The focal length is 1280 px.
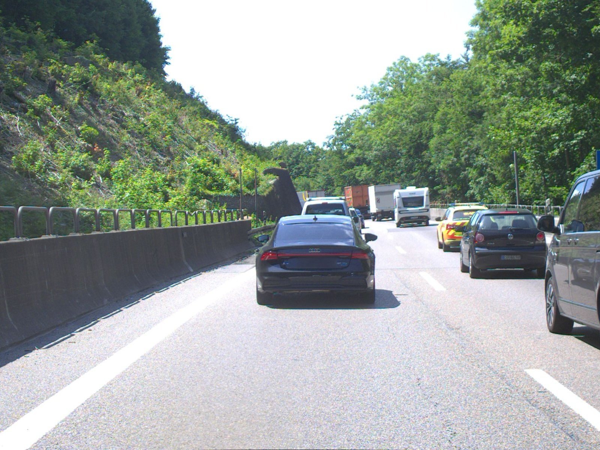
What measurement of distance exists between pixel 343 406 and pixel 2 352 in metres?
4.36

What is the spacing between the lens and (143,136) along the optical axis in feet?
229

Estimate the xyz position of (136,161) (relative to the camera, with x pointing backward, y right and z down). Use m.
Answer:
(-65.69, -8.36, -3.25)

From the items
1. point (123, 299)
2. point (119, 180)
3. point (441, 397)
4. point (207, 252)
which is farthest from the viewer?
point (119, 180)

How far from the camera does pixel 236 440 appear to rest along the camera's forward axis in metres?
8.60

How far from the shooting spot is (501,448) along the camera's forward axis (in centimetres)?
818

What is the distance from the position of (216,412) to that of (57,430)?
4.16ft

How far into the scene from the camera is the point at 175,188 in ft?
204

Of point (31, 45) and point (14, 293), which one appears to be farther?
point (31, 45)

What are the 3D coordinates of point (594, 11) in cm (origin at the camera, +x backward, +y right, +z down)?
(-5023, 1150, -827)

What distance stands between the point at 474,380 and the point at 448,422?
7.16ft

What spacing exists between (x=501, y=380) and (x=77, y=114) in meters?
54.4

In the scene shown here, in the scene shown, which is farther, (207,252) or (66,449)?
(207,252)

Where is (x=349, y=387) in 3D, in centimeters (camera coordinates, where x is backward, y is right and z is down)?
(-1096, 42, 138)

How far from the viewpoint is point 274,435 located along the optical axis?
8.72 meters

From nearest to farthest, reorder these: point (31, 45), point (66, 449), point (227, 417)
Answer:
point (66, 449), point (227, 417), point (31, 45)

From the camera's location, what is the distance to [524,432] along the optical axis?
8.81 m

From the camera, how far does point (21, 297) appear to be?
576 inches

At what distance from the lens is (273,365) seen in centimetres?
1261

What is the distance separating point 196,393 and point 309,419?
5.23ft

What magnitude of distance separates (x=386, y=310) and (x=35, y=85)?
157ft

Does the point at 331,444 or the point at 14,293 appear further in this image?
the point at 14,293

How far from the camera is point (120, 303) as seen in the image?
20.3 metres
